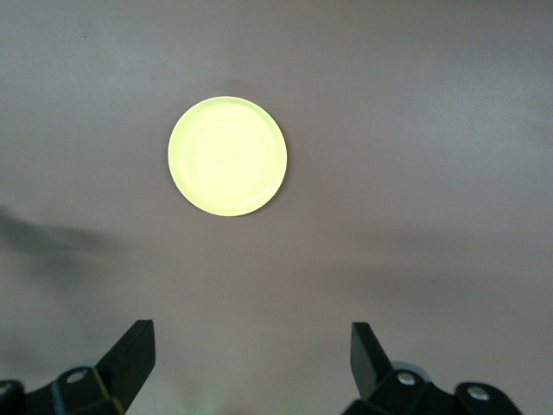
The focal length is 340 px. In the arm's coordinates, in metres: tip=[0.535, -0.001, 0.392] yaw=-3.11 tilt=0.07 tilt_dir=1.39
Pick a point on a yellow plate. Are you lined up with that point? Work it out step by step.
Yellow plate: pixel (227, 147)
Where the gripper would land: (273, 200)
Error right in the image ≈ -0.071 m
Error up in the image ≈ 0.087 m
Image right, in the arm's axes = (cos(yaw), sin(yaw)) = (cos(-3.11), sin(-3.11)) = (-1.000, -0.032)
Image up, in the arm's axes = (-sin(yaw), cos(yaw)) = (0.032, -1.000)
Move = error right · image right + error up · image up = -0.071 · (-1.000, -0.032) + 0.087 · (0.032, -1.000) = (0.074, -0.085) m
Goal = tip + move = (0.535, -0.001) + (0.074, -0.085) = (0.609, -0.086) m
Distance to move = √(0.074² + (-0.085)²) = 0.113 m
Lined up (within 0.02 m)? 0.113 ≥ 0.02, so no
